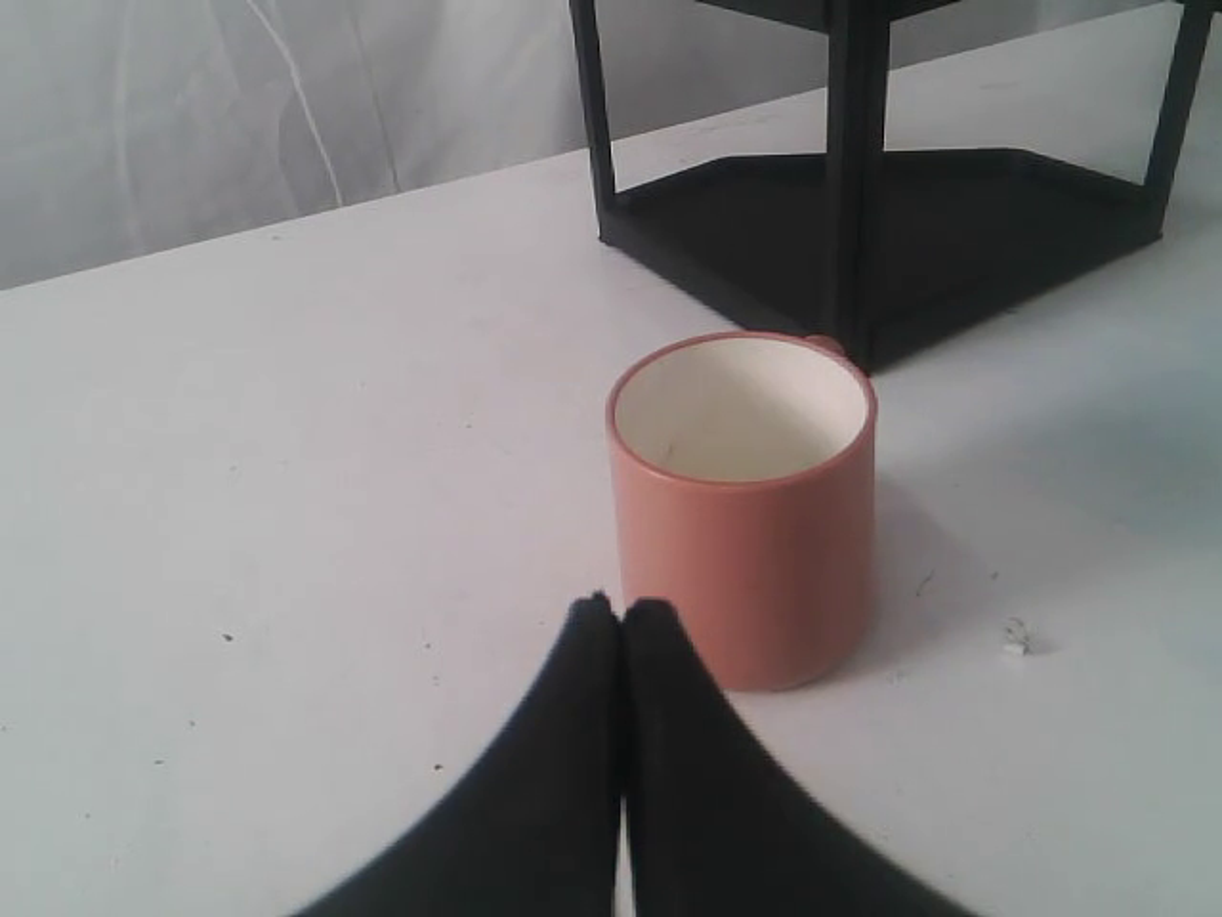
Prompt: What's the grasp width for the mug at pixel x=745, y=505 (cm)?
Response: Around 7.7 cm.

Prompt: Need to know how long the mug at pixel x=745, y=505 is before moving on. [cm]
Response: Around 11.3 cm.

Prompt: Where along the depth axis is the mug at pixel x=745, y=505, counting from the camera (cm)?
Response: Around 25.0 cm.

